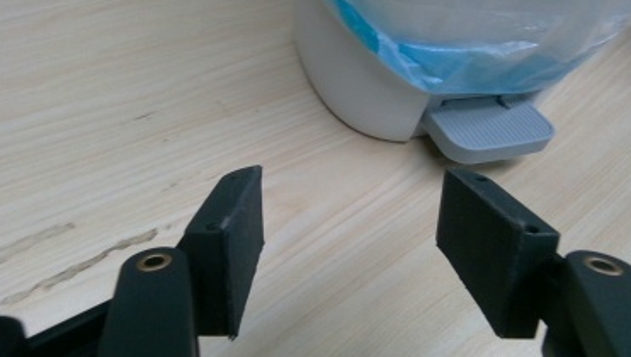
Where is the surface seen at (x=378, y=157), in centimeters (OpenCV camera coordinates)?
(3.7, -1.3, 21.8)

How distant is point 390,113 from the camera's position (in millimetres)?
205

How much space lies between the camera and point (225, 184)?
92 mm

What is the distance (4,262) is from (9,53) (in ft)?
0.556

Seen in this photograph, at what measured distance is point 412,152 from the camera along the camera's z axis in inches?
8.82

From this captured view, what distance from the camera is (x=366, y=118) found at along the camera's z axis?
215 mm

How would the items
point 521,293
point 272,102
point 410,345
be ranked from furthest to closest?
point 272,102, point 410,345, point 521,293

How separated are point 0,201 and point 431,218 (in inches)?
8.36

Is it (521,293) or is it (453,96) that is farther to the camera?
(453,96)

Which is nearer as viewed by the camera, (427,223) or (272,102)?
(427,223)

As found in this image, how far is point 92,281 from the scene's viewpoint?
0.157 metres

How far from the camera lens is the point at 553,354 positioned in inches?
2.67

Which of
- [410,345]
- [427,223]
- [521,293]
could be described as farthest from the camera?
[427,223]

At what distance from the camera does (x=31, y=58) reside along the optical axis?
0.817 feet

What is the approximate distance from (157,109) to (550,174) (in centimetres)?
24.4

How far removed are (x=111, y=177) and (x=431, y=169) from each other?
0.175 m

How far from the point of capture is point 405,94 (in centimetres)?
19.2

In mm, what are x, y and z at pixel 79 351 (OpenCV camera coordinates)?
(-39, 29, 62)

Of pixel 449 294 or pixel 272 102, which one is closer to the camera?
pixel 449 294

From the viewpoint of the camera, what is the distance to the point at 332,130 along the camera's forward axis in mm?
229

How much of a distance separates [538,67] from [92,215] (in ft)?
0.766

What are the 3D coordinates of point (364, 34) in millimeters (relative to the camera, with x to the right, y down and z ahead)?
(22, -64, 164)

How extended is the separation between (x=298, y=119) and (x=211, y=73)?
2.91 inches
